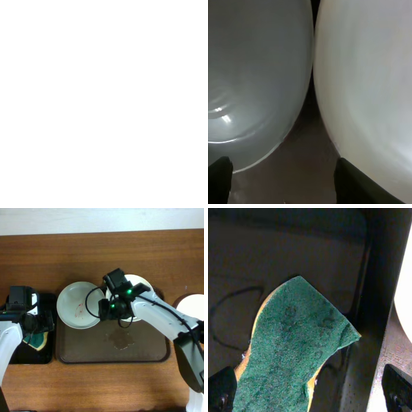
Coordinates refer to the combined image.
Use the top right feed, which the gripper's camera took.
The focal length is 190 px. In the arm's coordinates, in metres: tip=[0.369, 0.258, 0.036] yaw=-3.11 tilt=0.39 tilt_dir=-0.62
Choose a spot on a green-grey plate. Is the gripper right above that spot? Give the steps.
Green-grey plate: at (212, 67)
Where the gripper would land: (301, 134)
Gap right in the image ≈ -0.066 m
Gap up in the image ≈ 0.046 m
Image right, in the arm's axes = (cos(yaw), sin(yaw)) = (cos(-3.11), sin(-3.11)) = (-1.000, -0.032)
Image up, in the arm's axes = (-sin(yaw), cos(yaw)) = (0.032, -1.000)
Move = gap right × image right + gap up × image up = -0.066 × (-1.000, -0.032) + 0.046 × (0.032, -1.000) = (0.067, -0.044) m
Goal = tip + move = (0.369, 0.258) + (0.067, -0.044) = (0.436, 0.214) m
Length of the move = √(0.067² + (-0.044)²) = 0.080 m
Lined up (within 0.02 m)? 0.080 ≥ 0.02, so no
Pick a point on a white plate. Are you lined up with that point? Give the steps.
White plate: at (396, 84)
Where the gripper would land: (301, 134)
Gap right in the image ≈ 0.054 m
Gap up in the image ≈ 0.038 m
Image right, in the arm's axes = (cos(yaw), sin(yaw)) = (cos(-3.11), sin(-3.11)) = (-1.000, -0.032)
Image up, in the arm's axes = (-sin(yaw), cos(yaw)) = (0.032, -1.000)
Move = gap right × image right + gap up × image up = 0.054 × (-1.000, -0.032) + 0.038 × (0.032, -1.000) = (-0.053, -0.040) m
Goal = tip + move = (0.369, 0.258) + (-0.053, -0.040) = (0.316, 0.218) m
Length of the move = √((-0.053)² + (-0.040)²) = 0.066 m
Lined up (within 0.02 m)? 0.066 ≥ 0.02, so no
